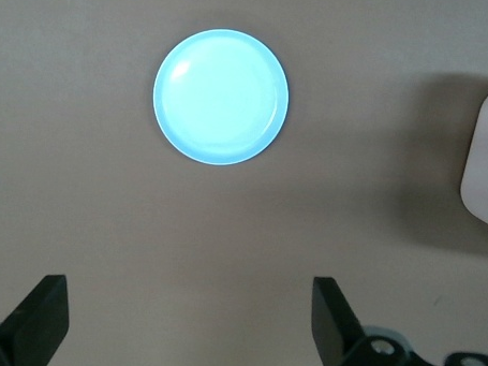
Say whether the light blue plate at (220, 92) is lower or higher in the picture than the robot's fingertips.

higher

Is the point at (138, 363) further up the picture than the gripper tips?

no

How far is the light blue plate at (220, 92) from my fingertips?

0.444 metres

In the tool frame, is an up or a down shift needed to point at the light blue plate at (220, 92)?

up

